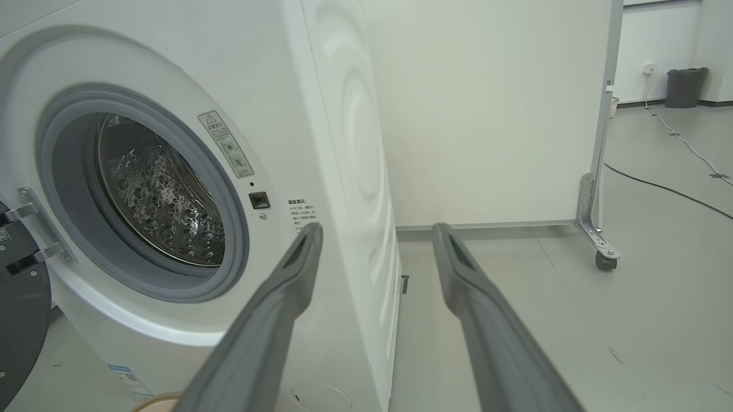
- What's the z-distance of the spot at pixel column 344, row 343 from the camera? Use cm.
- 38.9cm
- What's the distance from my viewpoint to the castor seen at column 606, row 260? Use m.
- 0.711m
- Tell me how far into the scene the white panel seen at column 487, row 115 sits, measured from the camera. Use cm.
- 74.5cm
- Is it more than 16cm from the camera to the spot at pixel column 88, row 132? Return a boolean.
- True
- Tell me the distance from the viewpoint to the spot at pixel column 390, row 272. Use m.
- 0.634m
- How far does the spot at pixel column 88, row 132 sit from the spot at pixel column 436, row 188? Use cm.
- 79.2cm
